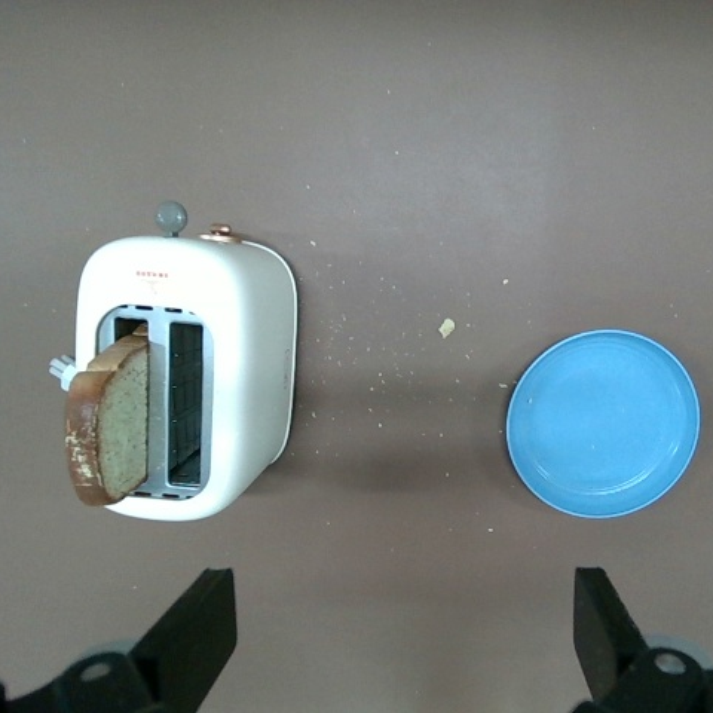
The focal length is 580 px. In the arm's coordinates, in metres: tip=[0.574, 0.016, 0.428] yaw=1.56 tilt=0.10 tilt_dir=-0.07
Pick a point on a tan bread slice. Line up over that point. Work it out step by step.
Tan bread slice: pixel (106, 409)
Going straight down, the gripper lands at: (435, 344)
Gap right in the image ≈ -0.213 m
Gap up in the image ≈ -0.004 m
Image right, in the arm's axes = (cos(yaw), sin(yaw)) = (cos(1.56), sin(1.56)) = (0.011, 1.000)
Image up, in the arm's axes = (-sin(yaw), cos(yaw)) = (-1.000, 0.011)
Move = gap right × image right + gap up × image up = -0.213 × (0.011, 1.000) + (-0.004) × (-1.000, 0.011) = (0.002, -0.213) m
New position = tip + move = (0.574, 0.016) + (0.002, -0.213) = (0.576, -0.197) m
Length of the move = √(0.002² + (-0.213)²) = 0.213 m
Already lined up (within 0.02 m)? 0.213 ≥ 0.02, so no
